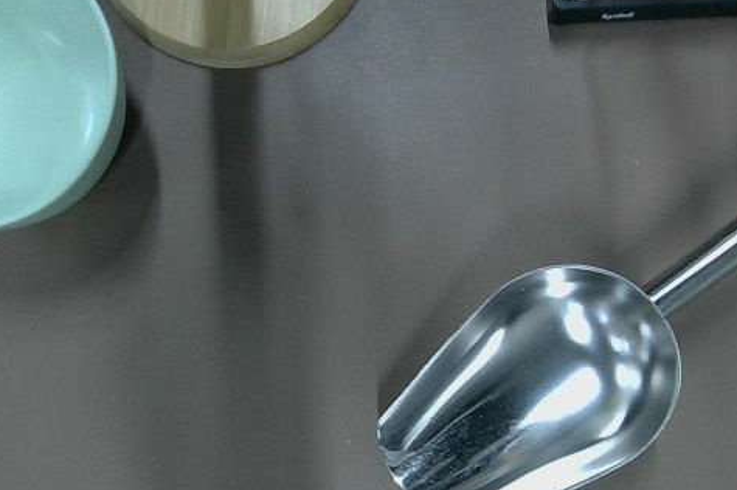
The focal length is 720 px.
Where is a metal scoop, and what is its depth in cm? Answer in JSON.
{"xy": [543, 396], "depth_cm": 34.2}
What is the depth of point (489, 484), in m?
0.350
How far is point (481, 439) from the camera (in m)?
0.348
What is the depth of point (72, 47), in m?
0.354
